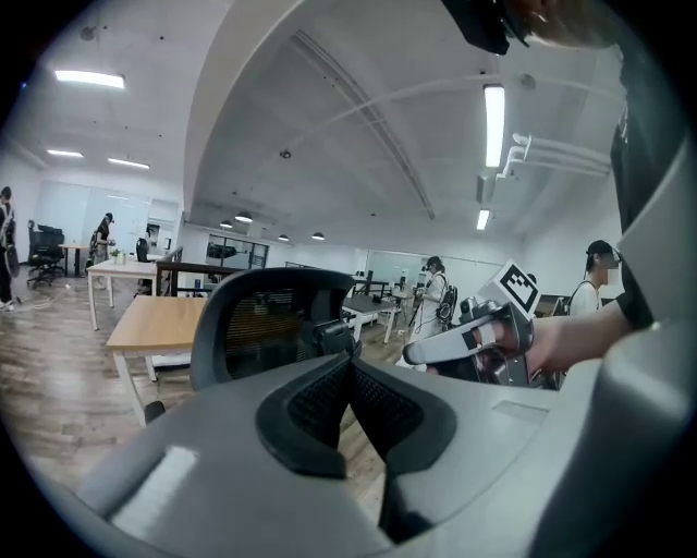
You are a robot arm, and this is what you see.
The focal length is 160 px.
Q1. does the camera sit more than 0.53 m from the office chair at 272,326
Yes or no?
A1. No

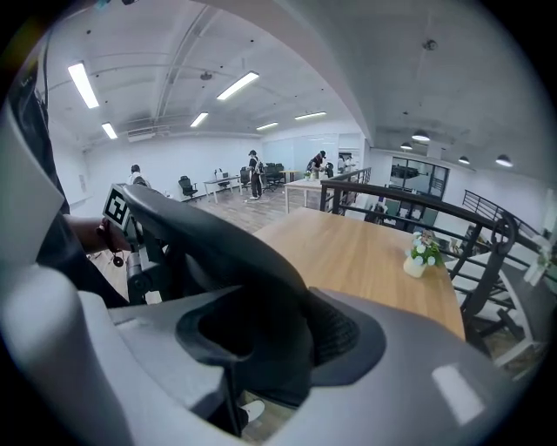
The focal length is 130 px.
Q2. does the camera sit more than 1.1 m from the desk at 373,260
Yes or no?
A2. No

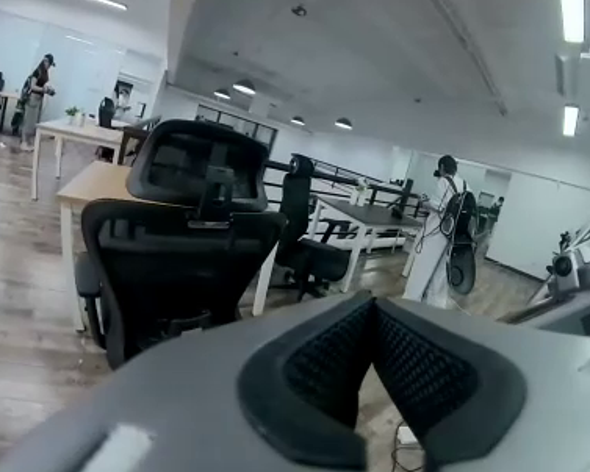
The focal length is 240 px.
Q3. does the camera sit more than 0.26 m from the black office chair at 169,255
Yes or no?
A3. Yes

